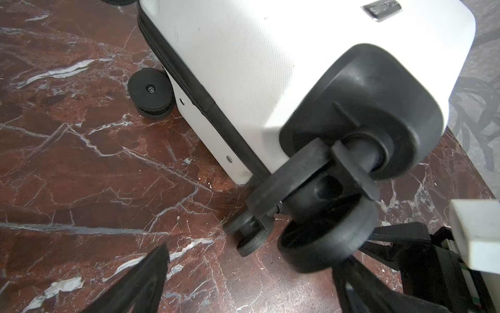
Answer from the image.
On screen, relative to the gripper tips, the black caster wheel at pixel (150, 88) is higher.
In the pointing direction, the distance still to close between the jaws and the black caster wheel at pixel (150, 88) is 8.2 in.
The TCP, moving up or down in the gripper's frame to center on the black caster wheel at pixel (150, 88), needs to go 2.2 in up.
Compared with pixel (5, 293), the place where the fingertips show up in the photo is higher.
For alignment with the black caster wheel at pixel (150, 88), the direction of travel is left.
